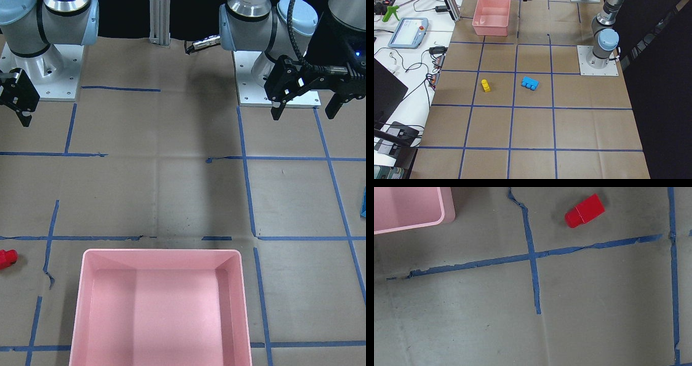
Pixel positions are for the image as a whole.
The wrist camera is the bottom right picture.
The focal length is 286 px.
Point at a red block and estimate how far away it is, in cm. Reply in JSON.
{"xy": [585, 210], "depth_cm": 43.6}
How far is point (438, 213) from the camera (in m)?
0.461
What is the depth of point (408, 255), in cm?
47.7
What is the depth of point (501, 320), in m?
0.502
